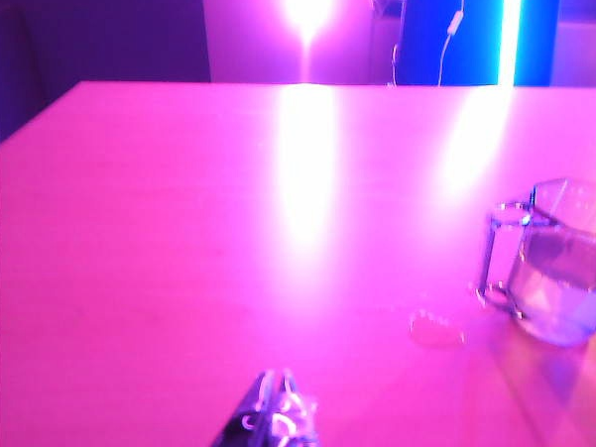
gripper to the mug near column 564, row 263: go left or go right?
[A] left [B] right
B
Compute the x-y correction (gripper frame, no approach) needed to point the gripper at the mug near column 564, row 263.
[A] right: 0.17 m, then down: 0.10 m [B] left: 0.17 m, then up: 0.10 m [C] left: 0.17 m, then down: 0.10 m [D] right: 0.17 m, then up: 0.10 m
A
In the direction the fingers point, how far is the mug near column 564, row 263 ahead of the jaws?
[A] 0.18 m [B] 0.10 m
A
